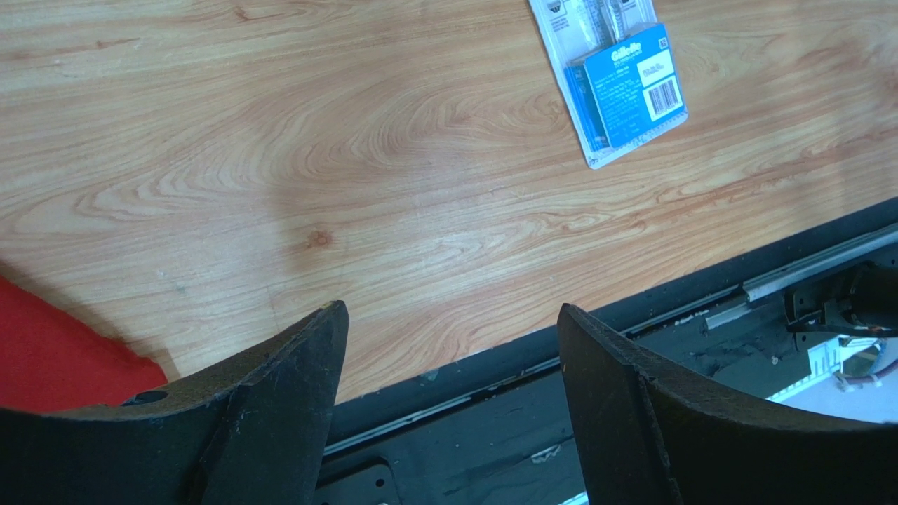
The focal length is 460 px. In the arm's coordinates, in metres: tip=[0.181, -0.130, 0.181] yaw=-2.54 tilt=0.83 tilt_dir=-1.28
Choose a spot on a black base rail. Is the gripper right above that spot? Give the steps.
Black base rail: pixel (599, 391)
Going straight down, the gripper lands at: (373, 260)
Gap right in the picture ≈ 0.018 m
Gap up in the picture ≈ -0.007 m
Picture right, in the arm's axes = (cos(yaw), sin(yaw)) = (cos(-2.54), sin(-2.54)) = (-0.824, -0.566)
Picture up, in the arm's axes = (-sin(yaw), cos(yaw)) = (0.566, -0.824)
Move = gap right × picture right + gap up × picture up = 0.018 × (-0.824, -0.566) + (-0.007) × (0.566, -0.824) = (-0.019, -0.004) m
New position = tip + move = (0.181, -0.130) + (-0.019, -0.004) = (0.162, -0.134) m
Distance to move = √((-0.019)² + (-0.004)²) = 0.019 m
Lined up (within 0.02 m)? 0.019 < 0.02, so yes
